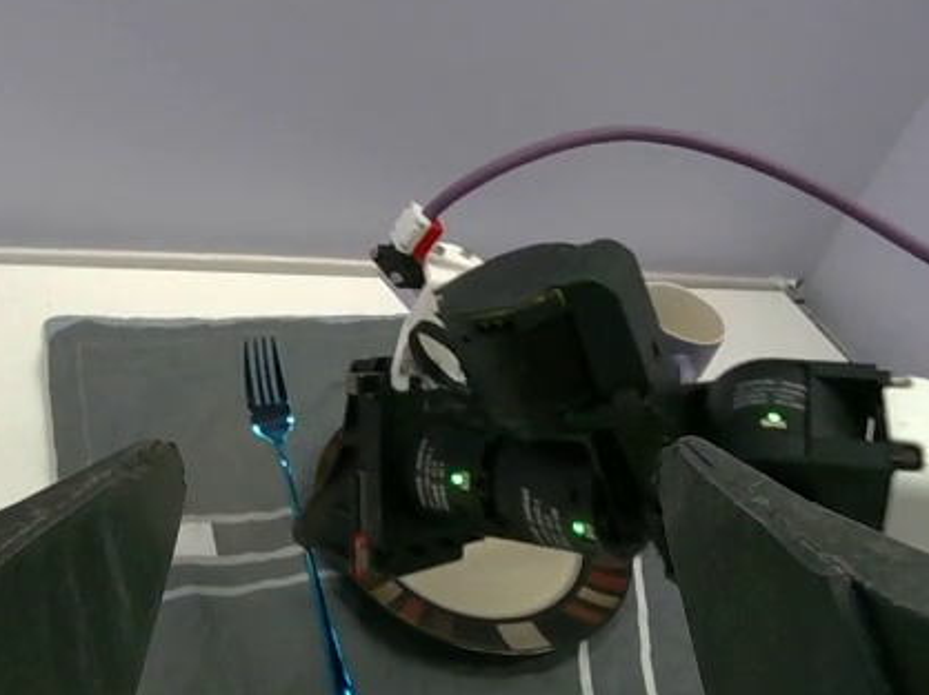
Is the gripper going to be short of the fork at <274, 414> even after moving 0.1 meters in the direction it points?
yep
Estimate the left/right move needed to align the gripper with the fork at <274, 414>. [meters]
0.097 meters to the left
